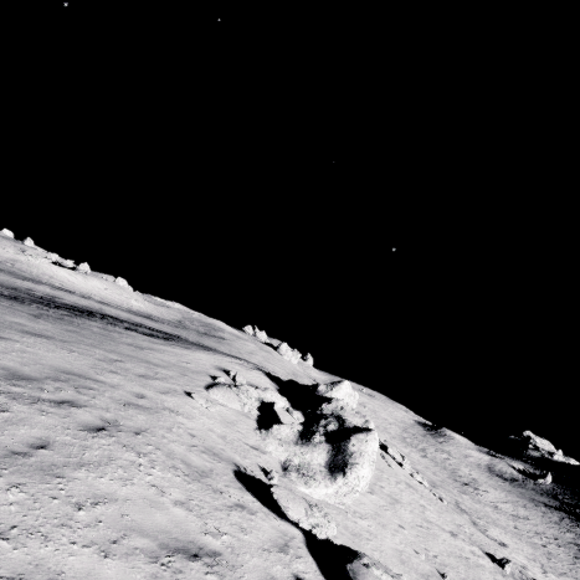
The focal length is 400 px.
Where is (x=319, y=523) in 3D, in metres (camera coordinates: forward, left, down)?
(8.17, -0.65, 5.10)

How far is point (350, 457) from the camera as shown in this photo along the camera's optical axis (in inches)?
471

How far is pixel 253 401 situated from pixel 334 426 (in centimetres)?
359

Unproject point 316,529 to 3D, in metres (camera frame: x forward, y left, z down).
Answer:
(7.88, -0.55, 5.05)

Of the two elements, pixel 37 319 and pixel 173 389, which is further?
pixel 37 319

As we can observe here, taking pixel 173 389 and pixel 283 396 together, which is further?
pixel 283 396

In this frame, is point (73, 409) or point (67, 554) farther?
point (73, 409)

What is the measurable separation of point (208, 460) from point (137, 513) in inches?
132

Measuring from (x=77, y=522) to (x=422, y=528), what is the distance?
47.6ft

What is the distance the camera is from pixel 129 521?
527 cm

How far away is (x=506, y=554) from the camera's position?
70.5 feet

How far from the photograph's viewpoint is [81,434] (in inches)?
270

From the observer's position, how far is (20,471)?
5139mm

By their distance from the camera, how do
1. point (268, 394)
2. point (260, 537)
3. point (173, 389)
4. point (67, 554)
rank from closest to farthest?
point (67, 554), point (260, 537), point (173, 389), point (268, 394)

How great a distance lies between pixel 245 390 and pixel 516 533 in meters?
39.5

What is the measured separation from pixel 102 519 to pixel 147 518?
0.71 metres

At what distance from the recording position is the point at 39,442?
19.8 ft

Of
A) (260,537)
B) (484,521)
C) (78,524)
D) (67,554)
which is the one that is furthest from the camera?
(484,521)

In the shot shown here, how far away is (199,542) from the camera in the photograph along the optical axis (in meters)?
5.68

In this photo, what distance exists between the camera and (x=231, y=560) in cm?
569

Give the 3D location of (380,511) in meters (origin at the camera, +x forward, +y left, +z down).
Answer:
(13.67, -3.28, 8.07)

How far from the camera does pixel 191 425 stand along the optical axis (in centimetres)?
998

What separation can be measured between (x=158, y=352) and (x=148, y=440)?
29.1ft
